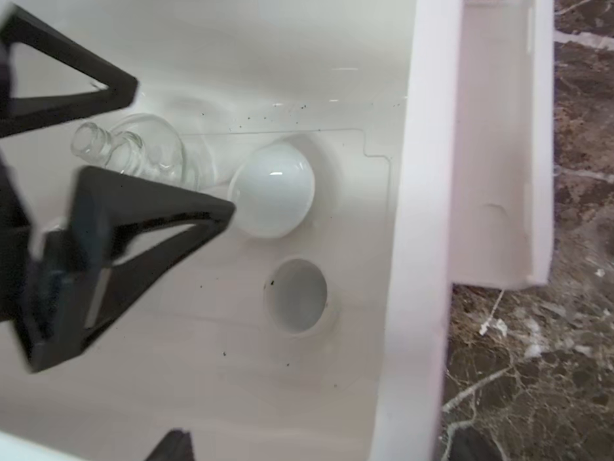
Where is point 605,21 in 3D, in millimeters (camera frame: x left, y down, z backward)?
(-187, -123, -264)

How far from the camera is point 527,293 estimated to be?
0.812 feet

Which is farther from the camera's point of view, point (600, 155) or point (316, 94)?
point (316, 94)

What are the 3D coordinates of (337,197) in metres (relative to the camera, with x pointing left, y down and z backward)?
(-0.021, -0.022, -0.305)

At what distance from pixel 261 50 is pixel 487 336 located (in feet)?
0.716

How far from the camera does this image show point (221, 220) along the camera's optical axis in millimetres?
191

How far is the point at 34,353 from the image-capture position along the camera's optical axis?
15.1 centimetres

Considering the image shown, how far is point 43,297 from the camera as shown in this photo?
0.466 ft

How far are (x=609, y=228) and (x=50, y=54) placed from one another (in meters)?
0.294

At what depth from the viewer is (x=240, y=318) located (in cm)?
31.2

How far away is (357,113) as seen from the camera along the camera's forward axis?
31.4 centimetres

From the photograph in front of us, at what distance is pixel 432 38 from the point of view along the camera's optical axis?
0.116 m

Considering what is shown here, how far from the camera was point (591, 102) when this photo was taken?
0.842 feet

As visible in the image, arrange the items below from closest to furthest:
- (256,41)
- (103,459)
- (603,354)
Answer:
(103,459) < (603,354) < (256,41)

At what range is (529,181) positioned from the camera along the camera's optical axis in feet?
0.389

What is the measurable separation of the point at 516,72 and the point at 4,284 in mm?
170

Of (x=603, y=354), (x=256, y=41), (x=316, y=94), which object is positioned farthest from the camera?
(x=316, y=94)

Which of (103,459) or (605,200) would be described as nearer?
(103,459)

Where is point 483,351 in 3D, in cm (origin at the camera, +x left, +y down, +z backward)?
(-10.0, 6.3, -25.0)

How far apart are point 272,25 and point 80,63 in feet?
0.372

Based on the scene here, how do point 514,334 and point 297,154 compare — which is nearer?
point 514,334

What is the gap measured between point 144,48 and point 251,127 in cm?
9.3

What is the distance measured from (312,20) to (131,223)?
6.89 inches
